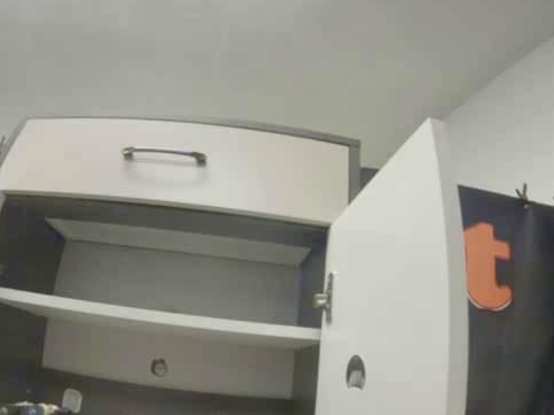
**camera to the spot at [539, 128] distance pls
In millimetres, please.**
Roughly 1199 mm

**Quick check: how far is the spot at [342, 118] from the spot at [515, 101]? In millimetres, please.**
Roughly 1021 mm

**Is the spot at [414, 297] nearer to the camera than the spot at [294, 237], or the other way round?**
The spot at [414, 297]

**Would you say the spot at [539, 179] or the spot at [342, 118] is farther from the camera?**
The spot at [342, 118]

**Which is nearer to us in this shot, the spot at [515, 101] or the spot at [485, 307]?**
The spot at [485, 307]

